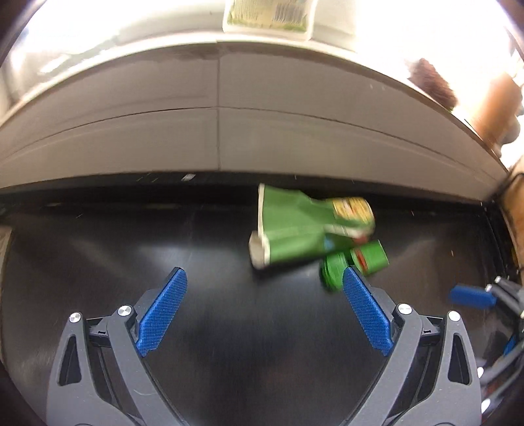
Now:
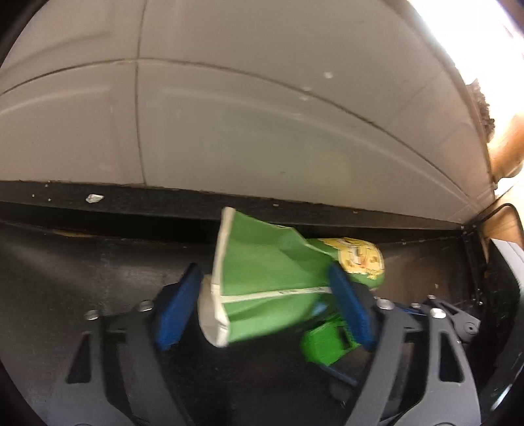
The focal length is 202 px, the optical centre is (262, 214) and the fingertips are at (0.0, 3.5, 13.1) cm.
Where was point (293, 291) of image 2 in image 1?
[307, 231]
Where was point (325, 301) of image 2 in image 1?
[332, 240]
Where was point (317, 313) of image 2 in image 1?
[328, 248]
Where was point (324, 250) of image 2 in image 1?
[324, 205]
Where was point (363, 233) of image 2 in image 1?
[363, 197]
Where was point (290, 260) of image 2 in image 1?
[303, 213]
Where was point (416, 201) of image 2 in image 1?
[407, 172]
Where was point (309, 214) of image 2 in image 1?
[319, 182]
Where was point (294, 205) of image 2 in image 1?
[308, 178]
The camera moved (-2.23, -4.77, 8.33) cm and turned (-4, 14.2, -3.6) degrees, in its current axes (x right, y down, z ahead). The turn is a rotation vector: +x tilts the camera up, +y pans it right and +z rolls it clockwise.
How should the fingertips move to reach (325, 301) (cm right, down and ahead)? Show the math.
Same point in image 1: (332, 240)
Lens distortion: too large to triangulate
Estimated depth: about 11.7 cm
Right of the camera: about 4.0 cm
Down from the camera: about 5.6 cm
Offset = (right, down, depth) - fingertips = (4.0, 5.6, 11.7) - (0.0, 3.5, 13.1) = (4.0, 2.1, -1.4) cm
Between the fingers? maybe
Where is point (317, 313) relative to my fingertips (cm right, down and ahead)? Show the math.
Same point in image 1: (328, 248)
Lens distortion: too large to triangulate
Estimated depth: about 11.9 cm
Right of the camera: about 3.6 cm
Down from the camera: about 6.6 cm
Offset = (right, down, depth) - fingertips = (3.6, 6.6, 11.9) - (0.0, 3.5, 13.1) = (3.6, 3.1, -1.2) cm
Between the fingers? no
